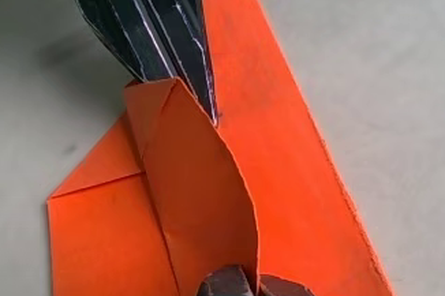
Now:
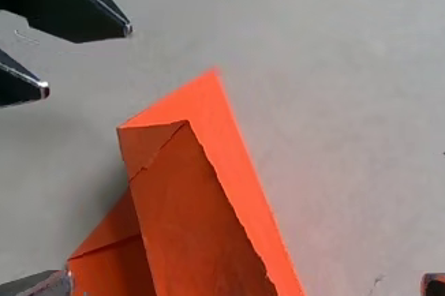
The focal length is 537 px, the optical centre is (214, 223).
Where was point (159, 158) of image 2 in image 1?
moved
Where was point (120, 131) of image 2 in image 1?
moved
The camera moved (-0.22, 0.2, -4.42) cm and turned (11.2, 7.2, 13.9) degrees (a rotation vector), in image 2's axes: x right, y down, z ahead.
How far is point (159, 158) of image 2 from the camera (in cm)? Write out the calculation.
Match in image 1: it moved, so can't triangulate
Estimated depth ~ 17.2 cm
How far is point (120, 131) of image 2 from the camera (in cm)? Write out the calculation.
Match in image 1: it moved, so can't triangulate
Estimated depth ~ 19.5 cm
